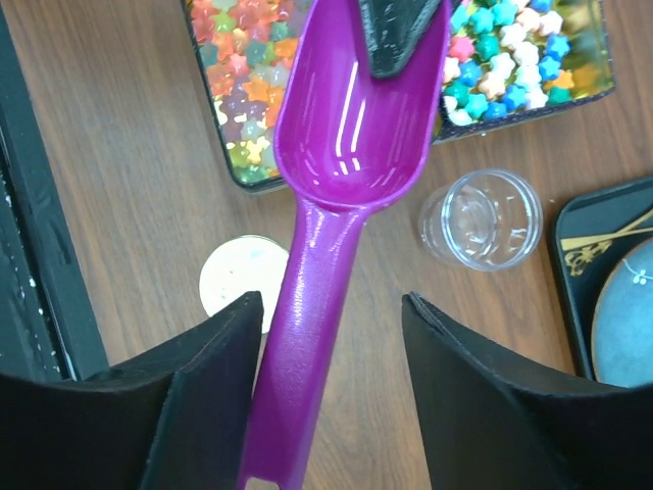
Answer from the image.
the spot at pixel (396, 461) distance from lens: 0.372 m
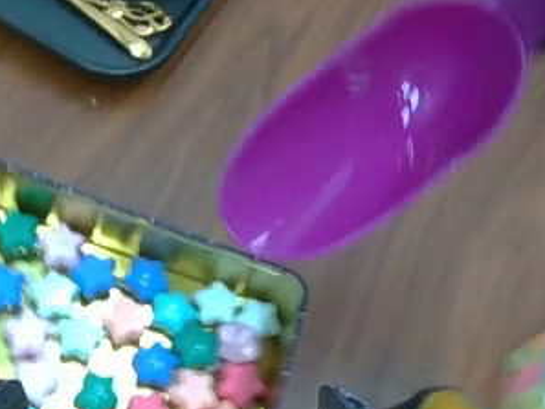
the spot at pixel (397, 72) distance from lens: 0.267 m
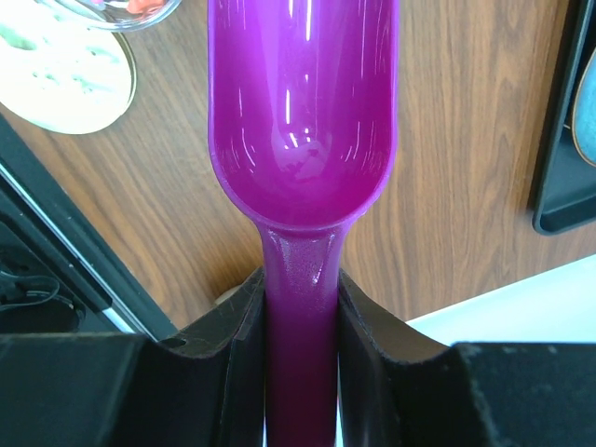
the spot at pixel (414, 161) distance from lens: 0.339 m
